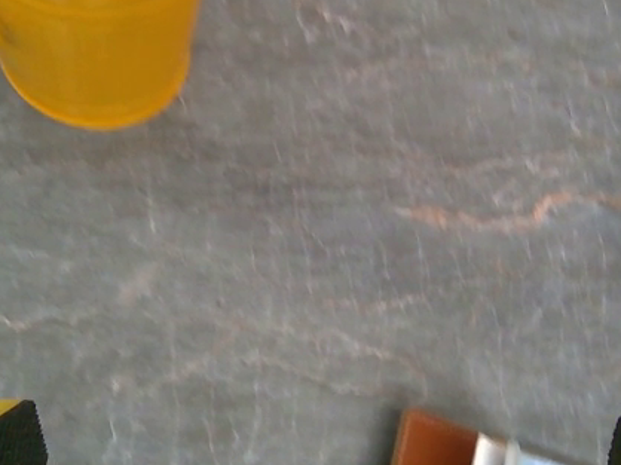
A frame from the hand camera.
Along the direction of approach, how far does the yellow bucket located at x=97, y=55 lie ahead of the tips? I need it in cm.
15.8
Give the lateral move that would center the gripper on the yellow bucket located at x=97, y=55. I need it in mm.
left 89
